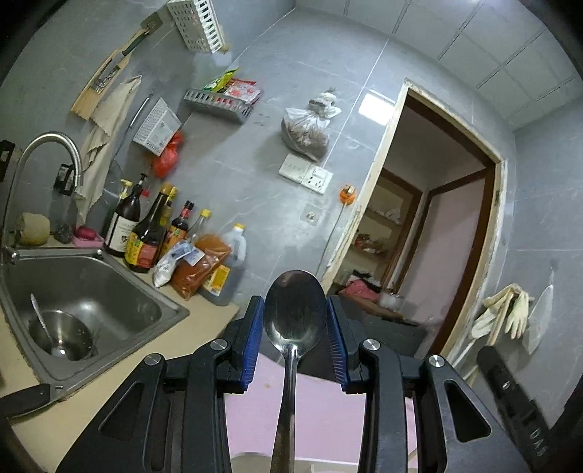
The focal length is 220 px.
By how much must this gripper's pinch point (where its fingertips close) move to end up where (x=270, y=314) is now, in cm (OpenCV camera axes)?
(-1.2, 0.2, -1.6)

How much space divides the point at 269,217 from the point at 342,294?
1016mm

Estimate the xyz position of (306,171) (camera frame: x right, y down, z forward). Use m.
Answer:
(0.048, -0.252, 0.736)

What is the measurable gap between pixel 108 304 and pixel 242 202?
53.4 cm

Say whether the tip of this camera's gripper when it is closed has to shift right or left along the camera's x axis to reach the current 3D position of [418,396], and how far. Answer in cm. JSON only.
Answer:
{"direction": "right", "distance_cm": 4.5}

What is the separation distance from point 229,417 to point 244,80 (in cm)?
108.0

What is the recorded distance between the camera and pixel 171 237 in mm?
654

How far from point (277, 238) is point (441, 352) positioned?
36.67 inches

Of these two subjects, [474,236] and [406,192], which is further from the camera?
[406,192]

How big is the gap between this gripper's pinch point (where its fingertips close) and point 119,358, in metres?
0.297

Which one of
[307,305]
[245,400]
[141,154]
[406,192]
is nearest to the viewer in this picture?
[307,305]

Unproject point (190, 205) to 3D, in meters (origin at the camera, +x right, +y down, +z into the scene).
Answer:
(-0.342, -0.132, 0.681)

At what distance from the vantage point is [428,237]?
66.29 inches

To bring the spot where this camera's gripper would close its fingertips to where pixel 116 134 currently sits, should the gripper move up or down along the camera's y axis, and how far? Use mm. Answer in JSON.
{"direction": "up", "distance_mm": 331}

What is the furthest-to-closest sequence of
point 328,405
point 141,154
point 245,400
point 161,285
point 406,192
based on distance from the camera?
point 406,192
point 141,154
point 161,285
point 328,405
point 245,400

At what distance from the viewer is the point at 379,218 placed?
210.7 cm

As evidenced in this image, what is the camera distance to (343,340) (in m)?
0.078

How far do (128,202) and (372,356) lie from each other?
2.338 ft

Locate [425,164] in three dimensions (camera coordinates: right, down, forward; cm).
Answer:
(131.3, -80.0, 182.3)

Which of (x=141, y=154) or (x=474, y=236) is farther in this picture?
(x=474, y=236)

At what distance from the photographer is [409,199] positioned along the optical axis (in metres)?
2.048

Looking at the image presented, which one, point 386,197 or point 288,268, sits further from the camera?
point 386,197

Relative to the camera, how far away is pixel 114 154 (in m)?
0.475

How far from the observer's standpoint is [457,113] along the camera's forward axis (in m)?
0.768

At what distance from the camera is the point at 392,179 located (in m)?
2.012

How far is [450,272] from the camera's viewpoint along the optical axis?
121.2cm

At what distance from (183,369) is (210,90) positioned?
87.3 cm
